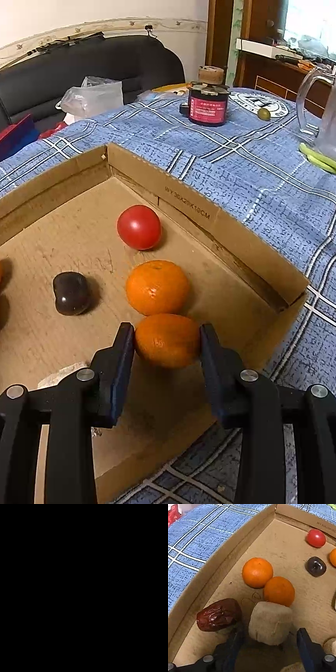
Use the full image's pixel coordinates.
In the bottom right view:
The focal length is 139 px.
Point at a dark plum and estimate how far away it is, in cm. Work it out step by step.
Pixel: (316, 566)
Edge pixels: (308, 559), (323, 574)
Size in the image = √((323 - 308)² + (574 - 559)²) = 21 px
Actual size ≈ 2.7 cm
Depth = focal length · actual size / size in the image = 139 · 2.7 / 21 = 17.9 cm
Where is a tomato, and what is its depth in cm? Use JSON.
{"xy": [316, 538], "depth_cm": 19.8}
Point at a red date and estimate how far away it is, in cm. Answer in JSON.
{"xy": [219, 614], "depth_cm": 11.2}
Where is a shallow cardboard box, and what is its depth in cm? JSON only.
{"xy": [229, 551], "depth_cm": 14.9}
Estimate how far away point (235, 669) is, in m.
0.112
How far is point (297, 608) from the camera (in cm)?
15.3
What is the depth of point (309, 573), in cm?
18.2
